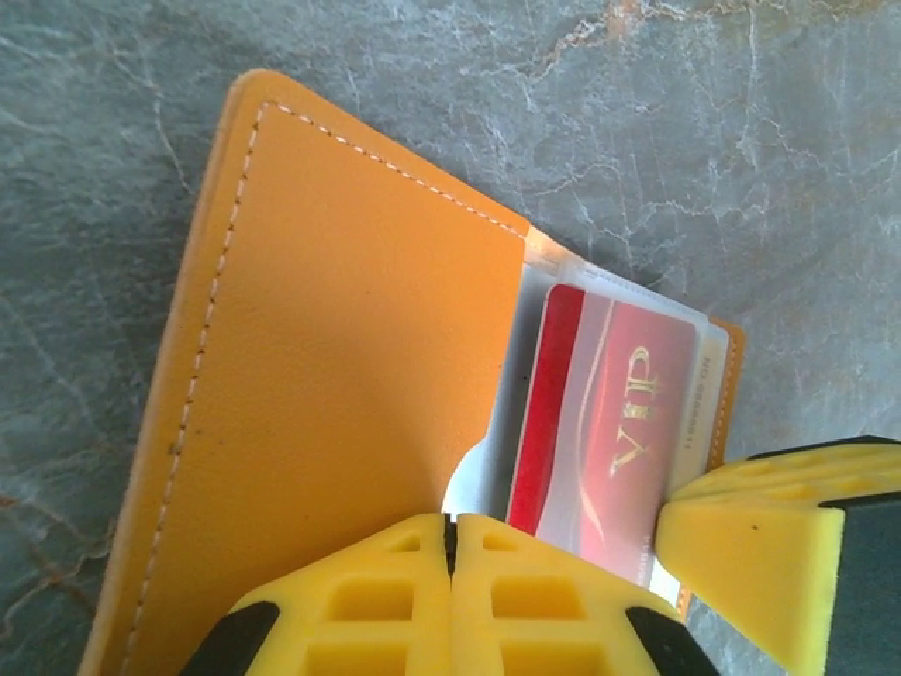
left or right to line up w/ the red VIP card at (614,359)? Right, that's it.
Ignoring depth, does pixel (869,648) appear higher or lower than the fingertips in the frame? Pixel (869,648) is lower in the frame.
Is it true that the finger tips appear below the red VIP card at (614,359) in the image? Yes.
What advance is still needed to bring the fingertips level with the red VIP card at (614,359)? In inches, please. 1.4 in along the approach axis.
